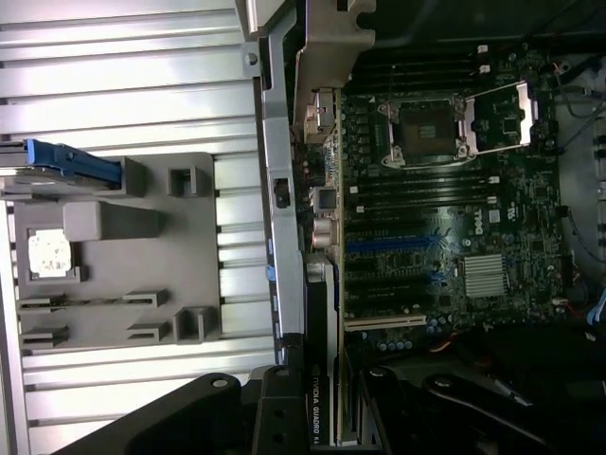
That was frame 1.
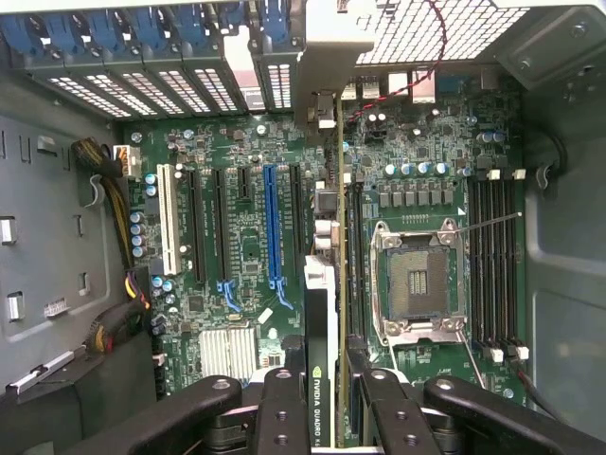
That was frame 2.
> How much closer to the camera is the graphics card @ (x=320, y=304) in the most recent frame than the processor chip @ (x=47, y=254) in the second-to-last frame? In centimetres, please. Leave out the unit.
26.1
